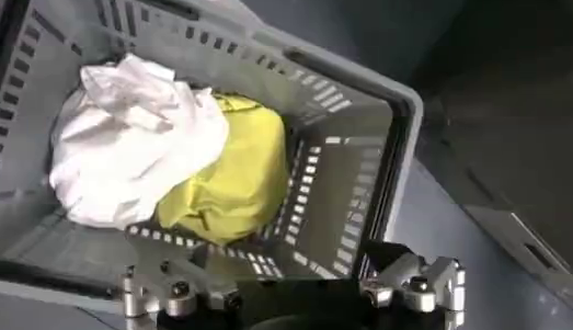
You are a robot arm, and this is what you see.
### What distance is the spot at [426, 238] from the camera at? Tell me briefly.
49.6 centimetres.

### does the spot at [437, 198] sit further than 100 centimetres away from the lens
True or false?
false

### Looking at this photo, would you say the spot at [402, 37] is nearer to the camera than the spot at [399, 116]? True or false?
false

